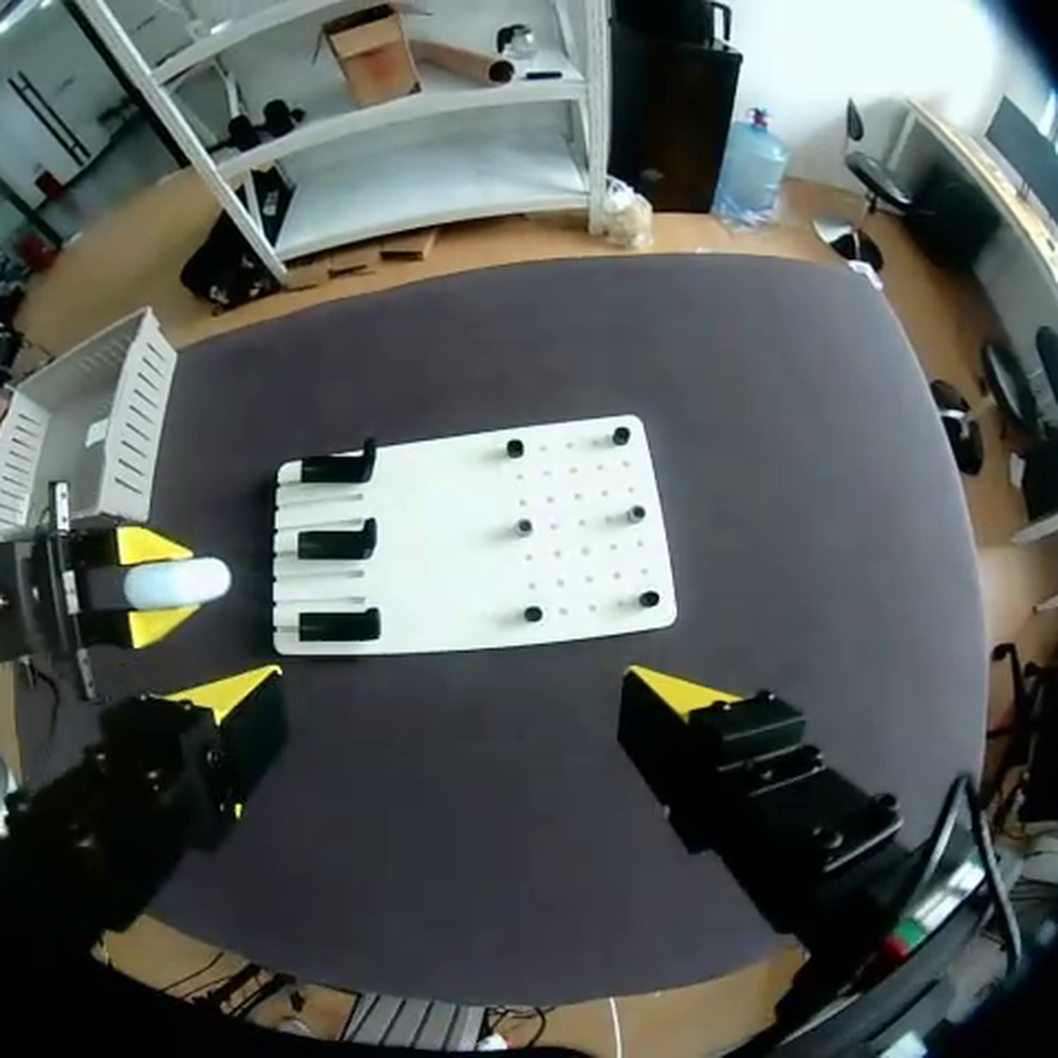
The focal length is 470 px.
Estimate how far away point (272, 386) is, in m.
0.414
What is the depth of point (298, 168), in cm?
141.7
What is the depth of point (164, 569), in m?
0.188
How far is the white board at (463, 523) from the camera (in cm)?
35.0
